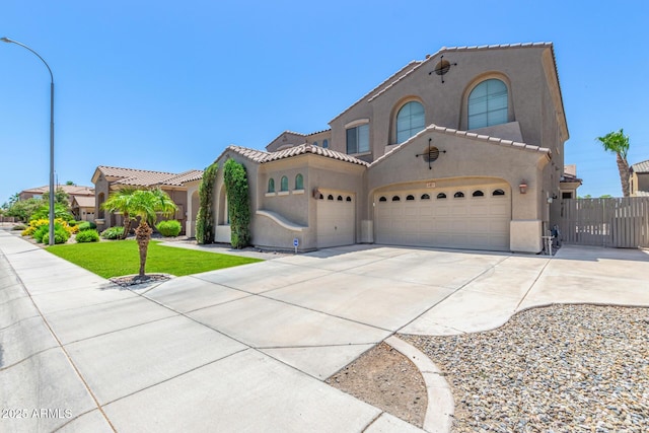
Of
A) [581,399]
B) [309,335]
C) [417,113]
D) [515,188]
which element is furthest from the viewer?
[417,113]

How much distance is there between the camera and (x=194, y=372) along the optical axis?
3.25 metres

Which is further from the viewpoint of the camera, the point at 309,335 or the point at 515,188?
the point at 515,188

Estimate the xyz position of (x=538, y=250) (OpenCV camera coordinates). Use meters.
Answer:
(8.77, 1.41, 11.63)

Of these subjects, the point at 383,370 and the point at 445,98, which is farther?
the point at 445,98

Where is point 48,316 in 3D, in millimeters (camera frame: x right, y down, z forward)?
(-4993, 1814, 5141)

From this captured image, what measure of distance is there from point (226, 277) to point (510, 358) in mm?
6829

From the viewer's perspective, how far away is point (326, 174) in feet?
45.8

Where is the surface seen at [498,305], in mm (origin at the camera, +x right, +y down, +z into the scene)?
(3317, 1702, 5426)

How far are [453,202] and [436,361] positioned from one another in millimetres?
11787

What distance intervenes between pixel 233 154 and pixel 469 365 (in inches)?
608

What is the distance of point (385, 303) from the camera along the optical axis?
18.4 ft

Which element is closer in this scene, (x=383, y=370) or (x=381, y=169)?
(x=383, y=370)

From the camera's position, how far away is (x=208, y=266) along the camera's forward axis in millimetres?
9734

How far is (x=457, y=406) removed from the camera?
264 cm

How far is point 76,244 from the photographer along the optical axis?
17484 millimetres

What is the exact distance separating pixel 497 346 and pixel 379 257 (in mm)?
7696

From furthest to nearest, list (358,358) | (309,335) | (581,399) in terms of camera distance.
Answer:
(309,335)
(358,358)
(581,399)

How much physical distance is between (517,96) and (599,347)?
13938 mm

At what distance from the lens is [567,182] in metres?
19.2

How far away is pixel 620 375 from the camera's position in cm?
304

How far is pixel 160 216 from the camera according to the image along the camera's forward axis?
2572 centimetres

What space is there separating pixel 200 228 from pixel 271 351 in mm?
15111
